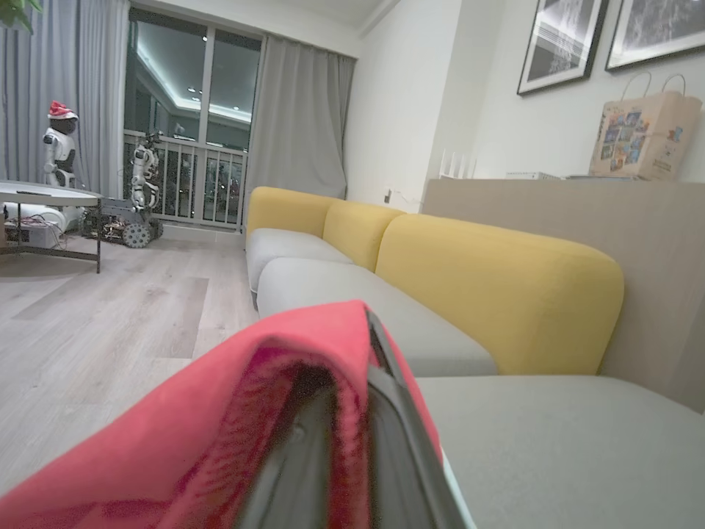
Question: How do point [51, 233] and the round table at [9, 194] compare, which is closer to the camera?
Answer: the round table at [9, 194]

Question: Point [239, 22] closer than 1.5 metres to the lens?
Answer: nope

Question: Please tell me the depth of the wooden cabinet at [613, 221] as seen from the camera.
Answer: 1.05 metres

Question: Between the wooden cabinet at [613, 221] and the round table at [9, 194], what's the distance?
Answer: 2.53 metres

